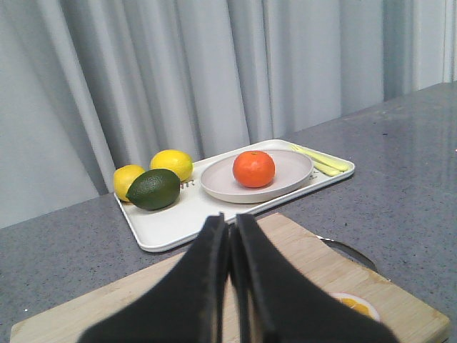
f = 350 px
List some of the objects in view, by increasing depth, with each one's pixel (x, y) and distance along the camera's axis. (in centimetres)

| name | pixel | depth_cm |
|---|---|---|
| wooden cutting board | [410, 319] | 28.6 |
| white tray | [178, 224] | 51.7 |
| green avocado | [156, 189] | 54.1 |
| yellow lemon | [123, 176] | 59.2 |
| white plate | [293, 169] | 62.4 |
| yellow lemon | [178, 161] | 63.1 |

